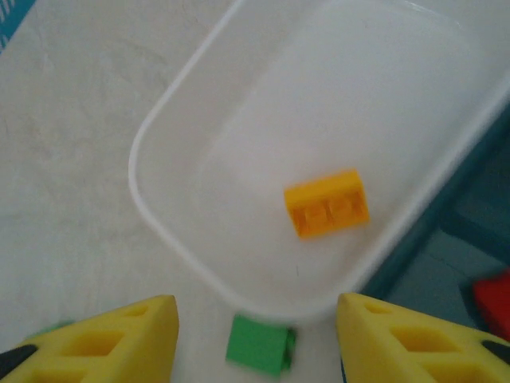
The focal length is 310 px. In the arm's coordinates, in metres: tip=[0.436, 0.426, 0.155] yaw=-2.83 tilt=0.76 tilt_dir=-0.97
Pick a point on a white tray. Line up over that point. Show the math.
White tray: at (358, 88)
Where the gripper would land: (306, 291)
Error right in the image ~ 0.047 m
Error up in the image ~ 0.143 m
Image right, in the arm's axes = (cos(yaw), sin(yaw)) = (cos(-2.83), sin(-2.83)) = (-0.952, -0.307)
Image up, in the arm's axes = (-sin(yaw), cos(yaw)) = (0.307, -0.952)
Move = error right * image right + error up * image up = 0.047 * (-0.952, -0.307) + 0.143 * (0.307, -0.952) = (-0.001, -0.151) m
New position = tip + move = (0.436, 0.426) + (-0.001, -0.151) = (0.435, 0.275) m
Length of the move = sqrt((-0.001)**2 + (-0.151)**2) = 0.151 m
Lined up before moving (within 0.02 m)? 0.151 >= 0.02, so no
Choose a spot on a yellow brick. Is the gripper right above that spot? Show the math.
Yellow brick: at (327, 204)
Where the gripper would land: (306, 291)
Error right in the image ~ 0.018 m
Error up in the image ~ 0.054 m
Image right, in the arm's axes = (cos(yaw), sin(yaw)) = (cos(-2.83), sin(-2.83)) = (-0.952, -0.307)
Image up, in the arm's axes = (-sin(yaw), cos(yaw)) = (0.307, -0.952)
Move = error right * image right + error up * image up = 0.018 * (-0.952, -0.307) + 0.054 * (0.307, -0.952) = (-0.001, -0.057) m
New position = tip + move = (0.436, 0.426) + (-0.001, -0.057) = (0.435, 0.369) m
Length of the move = sqrt((-0.001)**2 + (-0.057)**2) = 0.057 m
Lined up (within 0.02 m)? 0.057 >= 0.02, so no
